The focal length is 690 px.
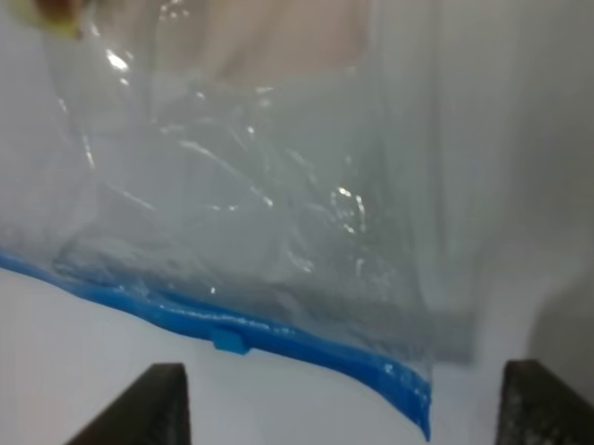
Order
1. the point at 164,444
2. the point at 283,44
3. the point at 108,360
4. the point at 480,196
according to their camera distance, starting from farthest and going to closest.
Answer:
the point at 108,360, the point at 283,44, the point at 480,196, the point at 164,444

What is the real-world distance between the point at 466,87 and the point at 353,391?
6.9 cm

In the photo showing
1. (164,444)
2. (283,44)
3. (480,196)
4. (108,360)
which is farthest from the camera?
(108,360)

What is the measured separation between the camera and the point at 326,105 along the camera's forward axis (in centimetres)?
15.7

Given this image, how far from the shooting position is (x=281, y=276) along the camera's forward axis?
0.545 ft

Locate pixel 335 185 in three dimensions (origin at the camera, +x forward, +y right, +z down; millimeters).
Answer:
(156, 9, -8)

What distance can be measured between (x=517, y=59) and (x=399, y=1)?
3.0 centimetres

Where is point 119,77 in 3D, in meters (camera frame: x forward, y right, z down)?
(0.206, -0.051, -0.042)

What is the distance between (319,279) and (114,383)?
0.283 feet

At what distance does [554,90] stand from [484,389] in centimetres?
5.8

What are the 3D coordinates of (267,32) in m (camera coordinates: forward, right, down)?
(0.166, -0.007, -0.045)

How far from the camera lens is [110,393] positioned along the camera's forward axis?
0.211 m

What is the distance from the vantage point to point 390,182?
14.7 cm

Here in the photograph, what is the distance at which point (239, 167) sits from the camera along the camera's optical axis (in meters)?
0.175

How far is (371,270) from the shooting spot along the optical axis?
15.0 centimetres

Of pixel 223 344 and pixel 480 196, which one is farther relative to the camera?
pixel 223 344

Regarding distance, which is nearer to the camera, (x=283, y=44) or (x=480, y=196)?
(x=480, y=196)

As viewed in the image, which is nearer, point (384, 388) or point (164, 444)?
point (164, 444)

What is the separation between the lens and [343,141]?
0.508 feet

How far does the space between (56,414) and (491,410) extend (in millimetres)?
155

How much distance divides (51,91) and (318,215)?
0.118 metres

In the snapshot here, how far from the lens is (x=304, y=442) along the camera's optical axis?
160mm

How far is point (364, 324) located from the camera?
150 mm
